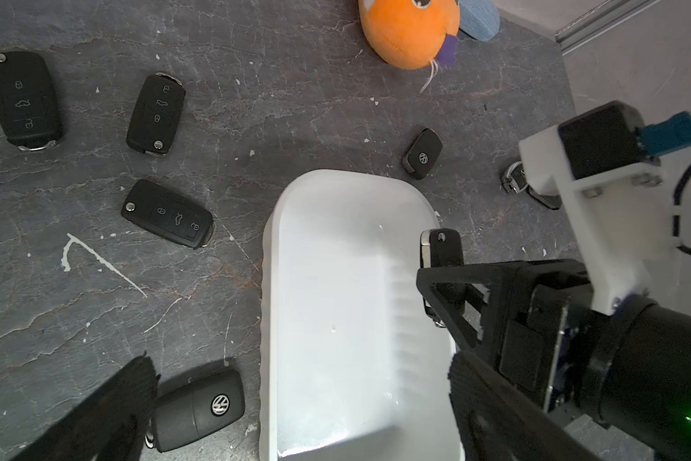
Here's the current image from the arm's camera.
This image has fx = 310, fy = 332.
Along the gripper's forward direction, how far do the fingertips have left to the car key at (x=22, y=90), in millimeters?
roughly 163 mm
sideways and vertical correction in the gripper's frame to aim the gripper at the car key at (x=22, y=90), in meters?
0.197 m left, 0.057 m up
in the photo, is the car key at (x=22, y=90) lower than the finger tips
no
